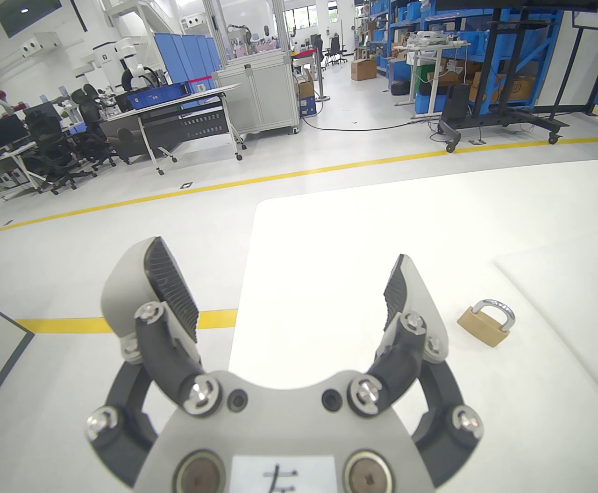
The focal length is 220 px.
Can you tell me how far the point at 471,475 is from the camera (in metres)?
0.173

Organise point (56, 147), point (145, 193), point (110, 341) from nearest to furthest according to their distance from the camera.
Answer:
1. point (110, 341)
2. point (145, 193)
3. point (56, 147)

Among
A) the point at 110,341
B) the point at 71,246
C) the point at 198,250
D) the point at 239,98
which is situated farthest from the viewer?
the point at 239,98

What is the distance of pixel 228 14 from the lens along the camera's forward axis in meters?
2.508

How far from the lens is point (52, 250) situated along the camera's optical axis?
6.707 feet

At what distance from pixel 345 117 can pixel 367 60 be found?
238.1cm

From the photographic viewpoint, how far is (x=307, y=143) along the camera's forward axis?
2.730m

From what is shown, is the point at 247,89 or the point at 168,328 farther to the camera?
the point at 247,89

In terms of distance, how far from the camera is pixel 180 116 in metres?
2.782

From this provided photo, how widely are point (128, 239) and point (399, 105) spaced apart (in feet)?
12.162

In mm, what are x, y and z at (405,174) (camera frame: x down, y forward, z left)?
(-616, 1869, -979)

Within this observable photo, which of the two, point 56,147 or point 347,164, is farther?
point 56,147

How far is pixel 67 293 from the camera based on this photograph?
1554mm

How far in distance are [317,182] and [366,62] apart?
4056 millimetres

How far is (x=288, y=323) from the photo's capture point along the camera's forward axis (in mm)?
309

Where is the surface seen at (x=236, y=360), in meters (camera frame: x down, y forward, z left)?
(0.148, 0.286, 0.071)

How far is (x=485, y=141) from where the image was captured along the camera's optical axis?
1.971 m

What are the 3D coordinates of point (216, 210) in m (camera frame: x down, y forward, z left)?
(-0.326, 2.007, 0.666)

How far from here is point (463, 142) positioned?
6.684 ft

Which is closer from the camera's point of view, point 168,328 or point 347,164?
point 168,328

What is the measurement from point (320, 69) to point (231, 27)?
205.3cm

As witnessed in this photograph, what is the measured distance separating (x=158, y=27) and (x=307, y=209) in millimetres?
6341

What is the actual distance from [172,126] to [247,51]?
4.374 ft
